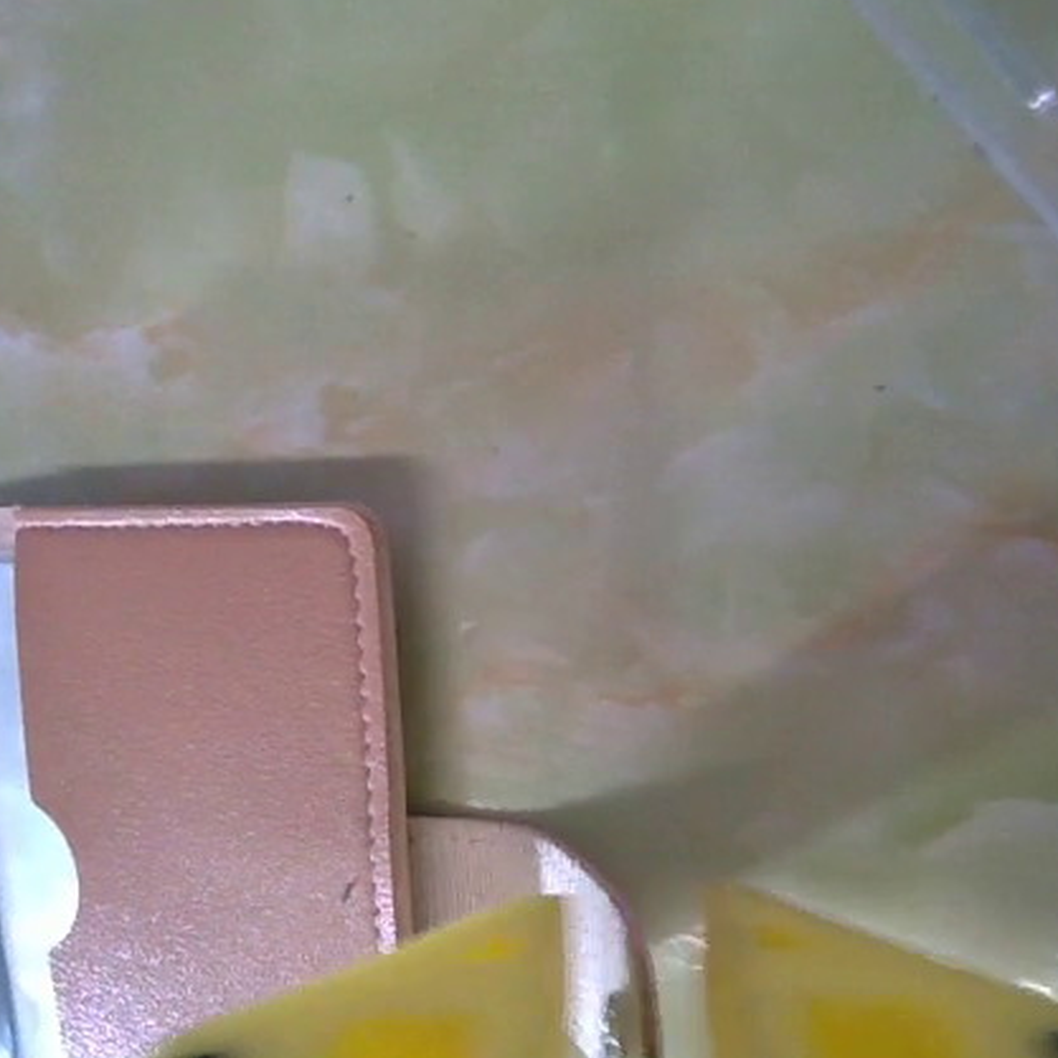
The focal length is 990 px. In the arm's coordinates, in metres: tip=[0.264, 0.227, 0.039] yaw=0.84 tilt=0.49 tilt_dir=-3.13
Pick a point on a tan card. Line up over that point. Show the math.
Tan card: at (521, 866)
Spot straight below the gripper: (708, 838)
Gap right in the picture ~ -0.024 m
Gap up in the picture ~ -0.007 m
Picture right, in the arm's axes = (cos(yaw), sin(yaw)) = (cos(0.84), sin(0.84)) = (0.667, 0.745)
Picture up, in the arm's axes = (-sin(yaw), cos(yaw)) = (-0.745, 0.667)
Move = gap right * picture right + gap up * picture up = -0.024 * (0.667, 0.745) + (-0.007) * (-0.745, 0.667) = (-0.011, -0.023) m
Target = tip + move = (0.264, 0.227) + (-0.011, -0.023) = (0.253, 0.204) m
Distance to move = sqrt((-0.011)**2 + (-0.023)**2) = 0.025 m
Lined up to begin with (within 0.02 m)? 0.025 >= 0.02, so no
